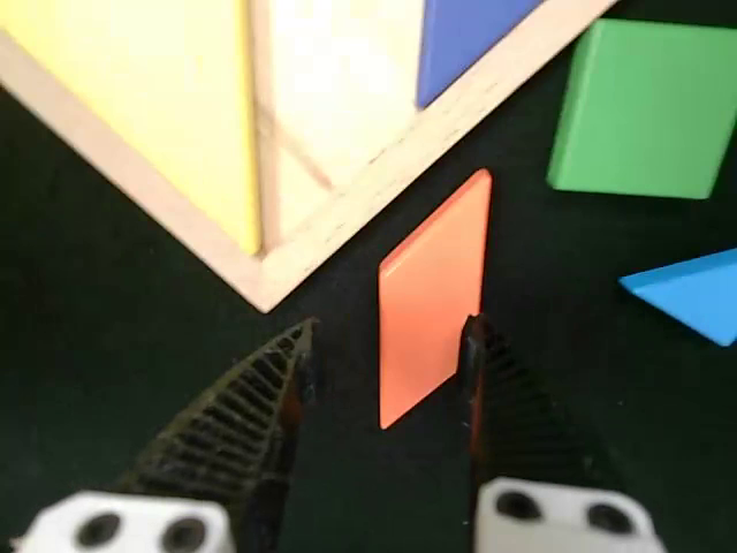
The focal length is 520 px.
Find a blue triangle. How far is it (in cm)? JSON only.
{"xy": [694, 290], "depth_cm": 13.1}
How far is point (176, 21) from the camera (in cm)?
11.0
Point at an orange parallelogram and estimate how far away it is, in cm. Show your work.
Pixel: (431, 277)
Edge pixels: (379, 293), (479, 303)
Apparent size = sqrt((479 - 379)^2 + (303 - 293)^2) = 100 px
Real size ≈ 2.6 cm
Distance from the camera = focal length * real size / apparent size = 520 * 2.6 / 100 = 13.5 cm
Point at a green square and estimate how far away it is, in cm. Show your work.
Pixel: (648, 114)
Edge pixels: (638, 193), (652, 23)
Apparent size = sqrt((652 - 638)^2 + (193 - 23)^2) = 171 px
Real size ≈ 3.5 cm
Distance from the camera = focal length * real size / apparent size = 520 * 3.5 / 171 = 10.6 cm
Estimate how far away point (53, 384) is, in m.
0.148
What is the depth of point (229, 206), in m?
0.125
